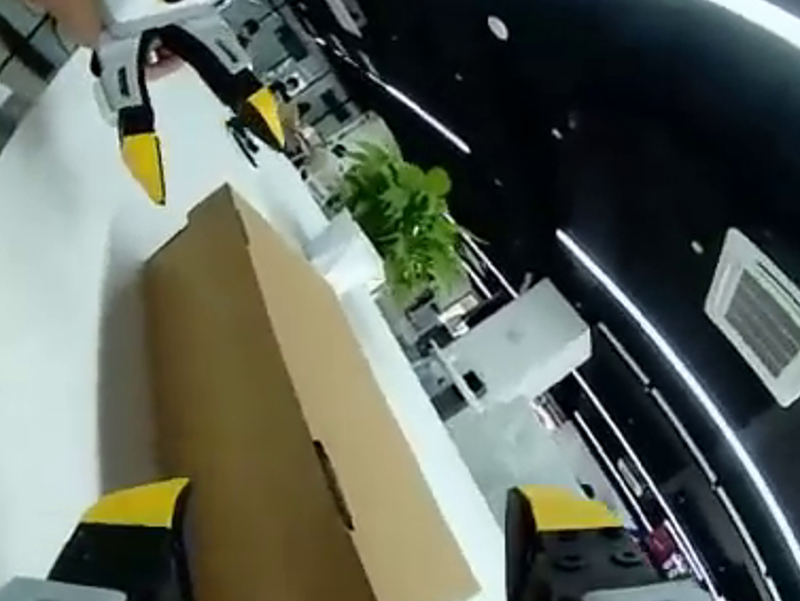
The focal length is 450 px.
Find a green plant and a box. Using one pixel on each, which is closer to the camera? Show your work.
Green plant: pixel (397, 200), depth ≈ 83.4 cm
Box: pixel (323, 546), depth ≈ 14.6 cm
Depths: 14.6 < 83.4
Closer: box
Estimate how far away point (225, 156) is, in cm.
81.7
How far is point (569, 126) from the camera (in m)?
2.993
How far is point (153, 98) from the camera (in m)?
0.616
